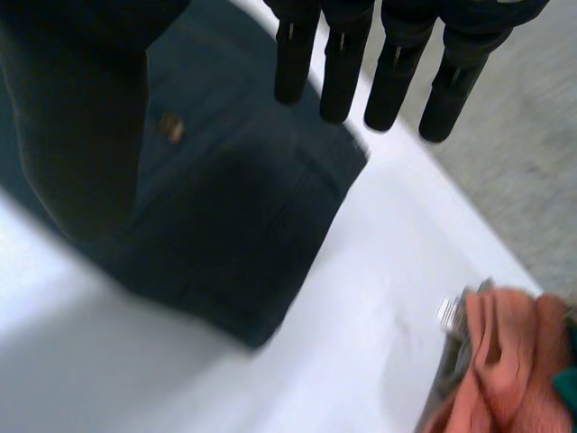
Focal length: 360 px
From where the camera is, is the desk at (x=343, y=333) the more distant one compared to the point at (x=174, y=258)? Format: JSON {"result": true}
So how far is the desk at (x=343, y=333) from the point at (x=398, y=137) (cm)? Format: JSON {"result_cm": 40.0}
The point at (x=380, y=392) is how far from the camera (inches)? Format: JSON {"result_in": 10.4}
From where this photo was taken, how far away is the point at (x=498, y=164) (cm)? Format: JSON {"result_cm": 57.5}
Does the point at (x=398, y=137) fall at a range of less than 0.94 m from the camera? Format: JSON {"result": true}
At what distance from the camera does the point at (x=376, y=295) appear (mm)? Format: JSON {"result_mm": 319}
